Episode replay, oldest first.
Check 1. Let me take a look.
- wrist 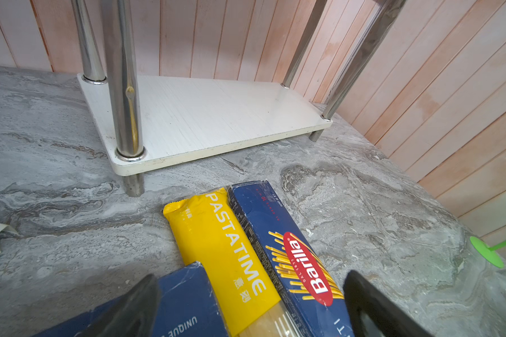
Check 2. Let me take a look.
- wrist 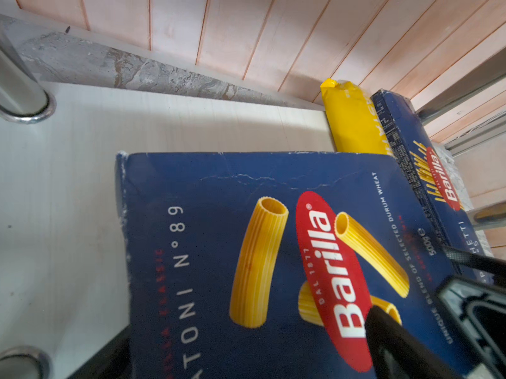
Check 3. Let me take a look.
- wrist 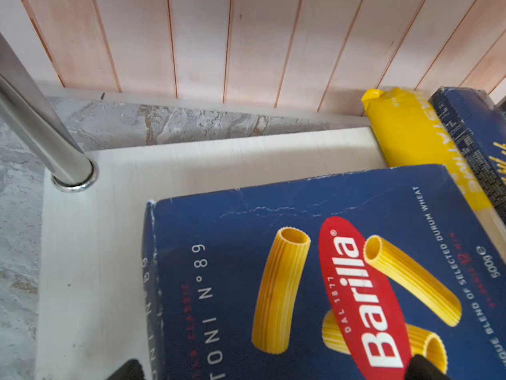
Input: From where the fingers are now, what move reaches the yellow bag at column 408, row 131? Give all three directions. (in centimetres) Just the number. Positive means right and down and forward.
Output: 14, -4, 22
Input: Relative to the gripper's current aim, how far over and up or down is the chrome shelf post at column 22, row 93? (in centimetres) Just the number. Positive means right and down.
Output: -13, -8
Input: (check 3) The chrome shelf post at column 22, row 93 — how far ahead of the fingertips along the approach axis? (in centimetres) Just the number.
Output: 9
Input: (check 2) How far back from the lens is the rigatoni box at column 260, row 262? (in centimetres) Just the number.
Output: 10
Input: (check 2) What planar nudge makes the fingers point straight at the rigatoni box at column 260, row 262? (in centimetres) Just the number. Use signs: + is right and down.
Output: 0, -2
